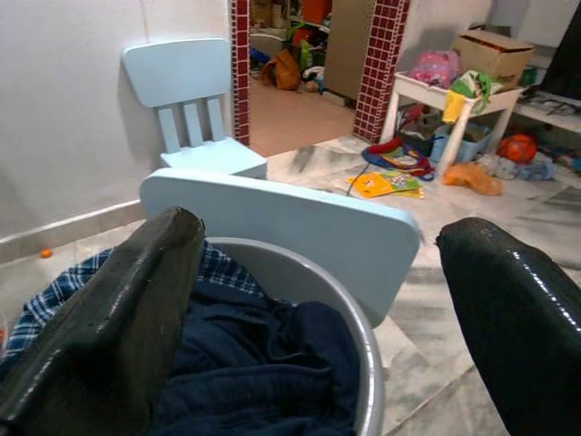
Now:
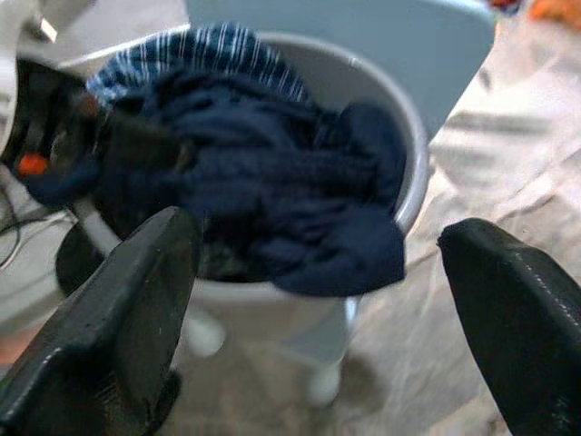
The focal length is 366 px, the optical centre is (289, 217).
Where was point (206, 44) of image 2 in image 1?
hidden
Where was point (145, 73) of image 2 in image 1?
hidden
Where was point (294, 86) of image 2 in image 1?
[245, 283]
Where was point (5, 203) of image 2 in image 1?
out of view
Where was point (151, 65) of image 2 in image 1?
hidden
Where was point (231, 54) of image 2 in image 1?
hidden
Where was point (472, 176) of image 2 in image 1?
[426, 331]
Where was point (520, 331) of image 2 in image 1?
on the gripper
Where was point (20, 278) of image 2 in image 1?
out of view
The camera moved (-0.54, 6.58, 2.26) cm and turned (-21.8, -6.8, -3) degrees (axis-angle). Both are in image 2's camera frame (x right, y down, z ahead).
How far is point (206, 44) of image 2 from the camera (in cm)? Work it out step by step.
Match in image 1: hidden, so can't triangulate
Depth by eye ≈ 42.4 cm
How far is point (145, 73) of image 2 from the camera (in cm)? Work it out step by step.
Match in image 1: hidden, so can't triangulate
Depth by eye ≈ 40.0 cm
